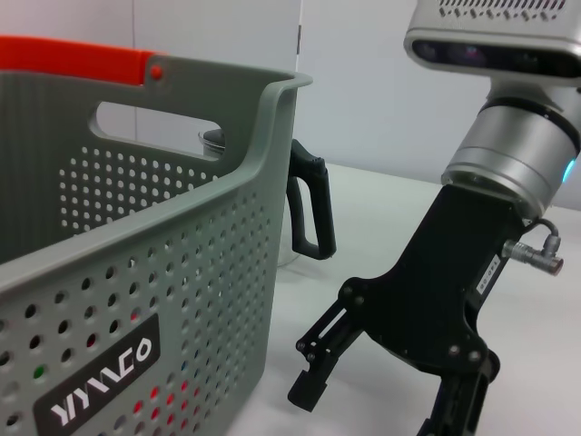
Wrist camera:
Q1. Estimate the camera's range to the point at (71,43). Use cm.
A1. About 38.1 cm from the camera.

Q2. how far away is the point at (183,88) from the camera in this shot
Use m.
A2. I'd say 0.362 m.

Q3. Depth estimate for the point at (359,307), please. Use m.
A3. I'd say 0.287 m.

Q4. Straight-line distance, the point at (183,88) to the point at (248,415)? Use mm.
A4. Somewhere around 210 mm.

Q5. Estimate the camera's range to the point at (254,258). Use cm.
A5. I'd say 29.3 cm.

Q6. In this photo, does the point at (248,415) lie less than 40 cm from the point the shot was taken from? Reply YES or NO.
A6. YES.

